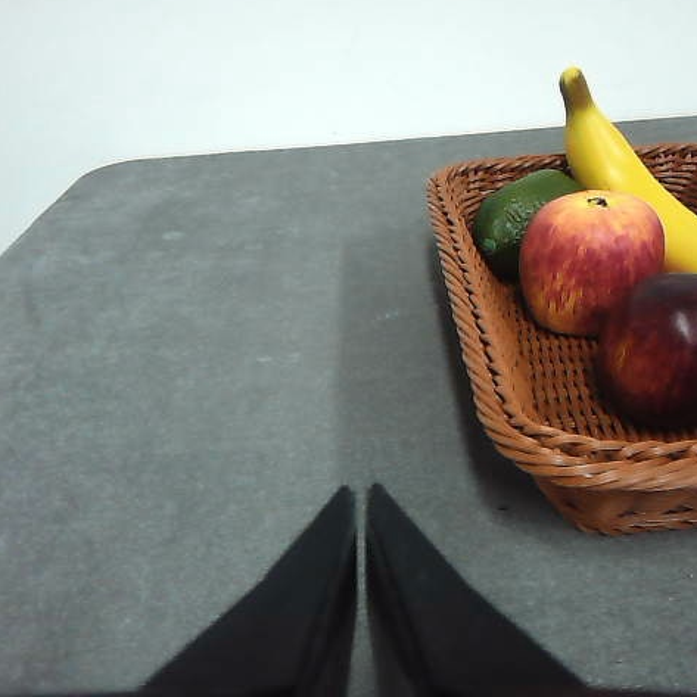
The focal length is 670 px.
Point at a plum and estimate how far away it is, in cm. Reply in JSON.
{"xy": [683, 348], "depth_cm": 25.6}
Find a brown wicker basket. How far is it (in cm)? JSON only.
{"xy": [572, 461], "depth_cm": 20.7}
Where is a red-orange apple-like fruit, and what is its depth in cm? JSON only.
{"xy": [587, 258], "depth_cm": 31.5}
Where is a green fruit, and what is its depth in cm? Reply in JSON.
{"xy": [516, 214], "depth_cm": 37.9}
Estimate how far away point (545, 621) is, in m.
0.229
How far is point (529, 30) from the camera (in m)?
0.656
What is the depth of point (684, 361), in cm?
25.7
